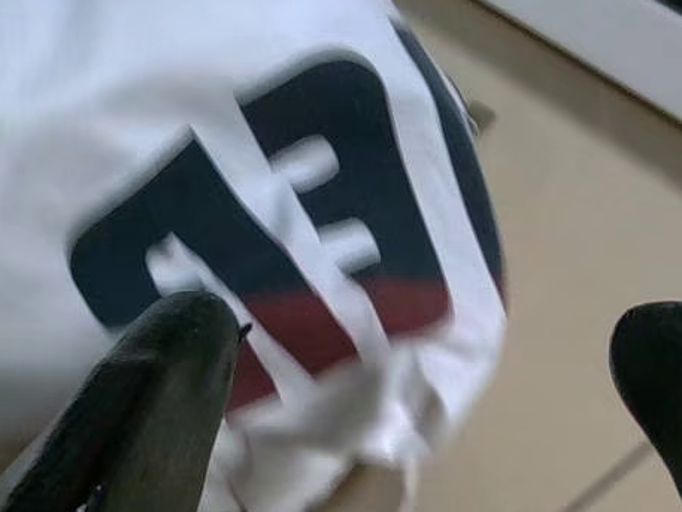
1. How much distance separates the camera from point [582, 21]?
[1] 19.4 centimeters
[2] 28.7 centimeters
2
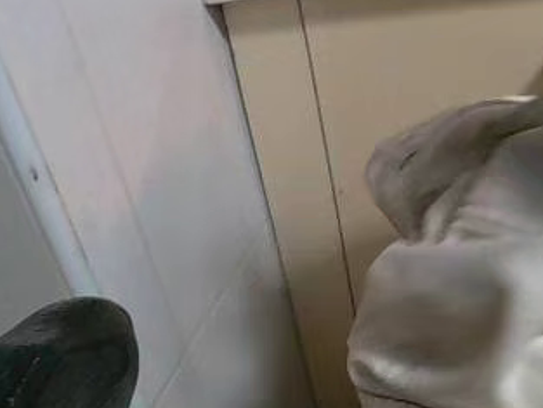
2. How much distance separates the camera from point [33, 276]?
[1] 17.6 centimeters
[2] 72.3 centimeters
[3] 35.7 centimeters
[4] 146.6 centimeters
3
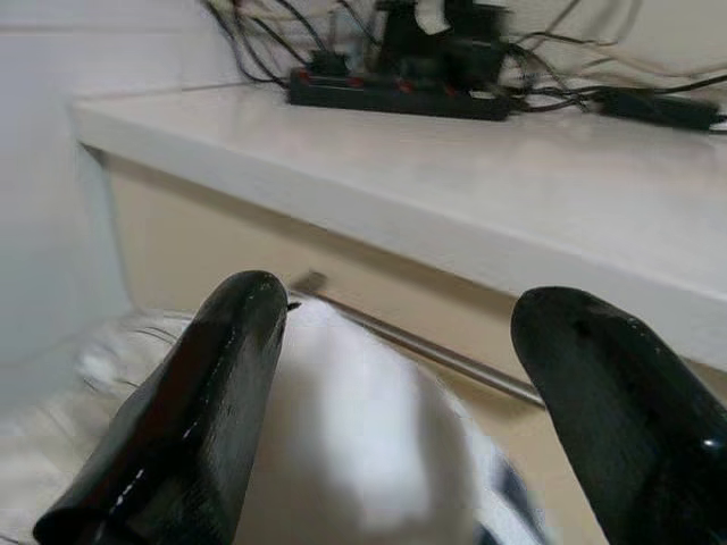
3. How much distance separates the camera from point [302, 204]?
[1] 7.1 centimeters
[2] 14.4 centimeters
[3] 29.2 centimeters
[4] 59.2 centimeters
3
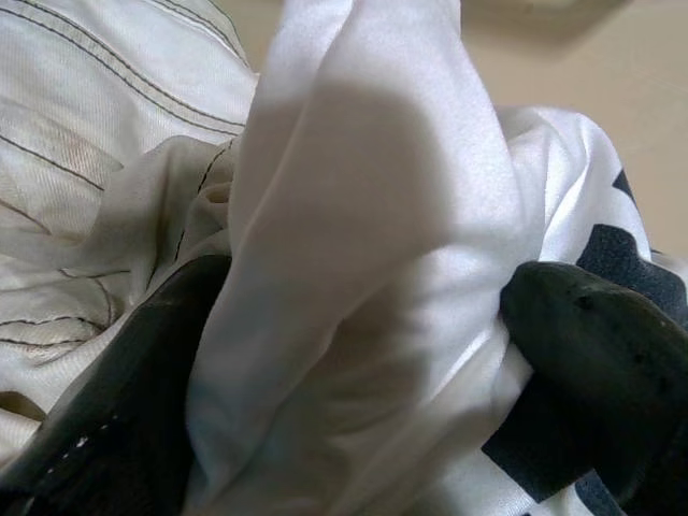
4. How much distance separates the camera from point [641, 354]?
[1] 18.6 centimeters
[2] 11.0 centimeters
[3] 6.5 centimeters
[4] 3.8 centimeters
3
